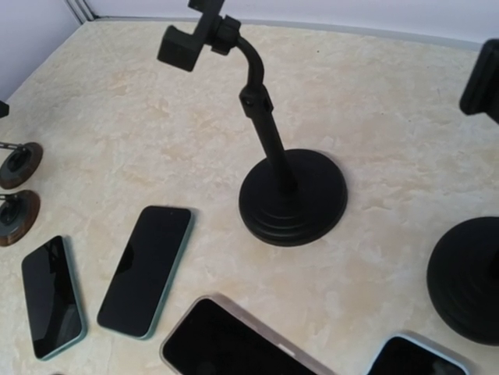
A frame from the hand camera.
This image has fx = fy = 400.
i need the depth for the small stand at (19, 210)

About 52.1 centimeters.

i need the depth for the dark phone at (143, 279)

About 39.9 centimeters.

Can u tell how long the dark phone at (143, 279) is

About 14.3 centimeters.

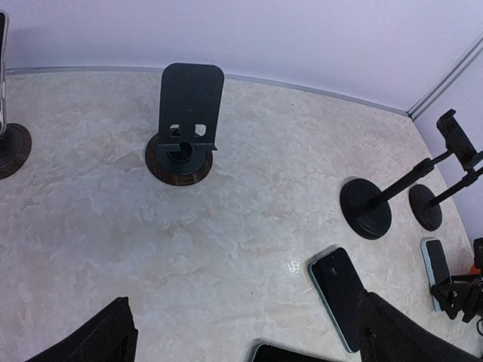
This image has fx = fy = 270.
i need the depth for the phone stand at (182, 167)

About 34.1 centimeters.

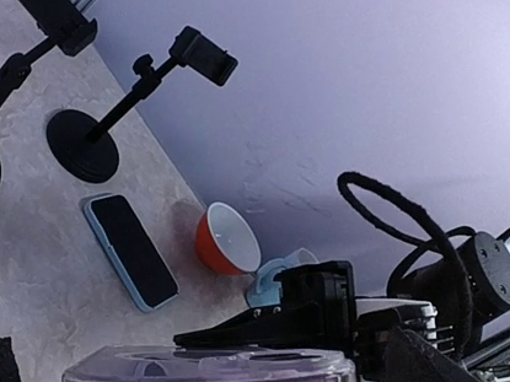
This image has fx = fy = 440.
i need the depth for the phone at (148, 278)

About 49.8 centimeters.

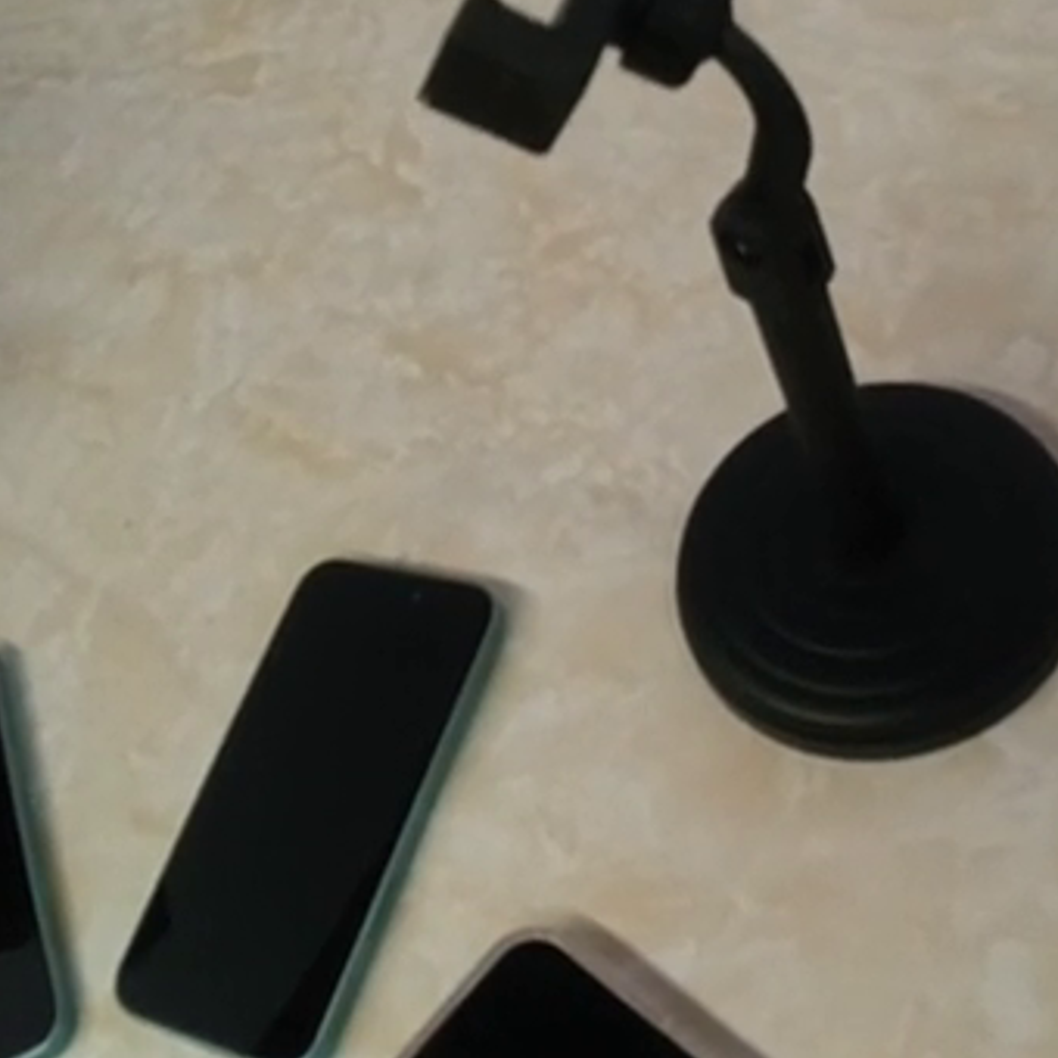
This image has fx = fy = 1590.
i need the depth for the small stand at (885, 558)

About 41.6 centimeters.

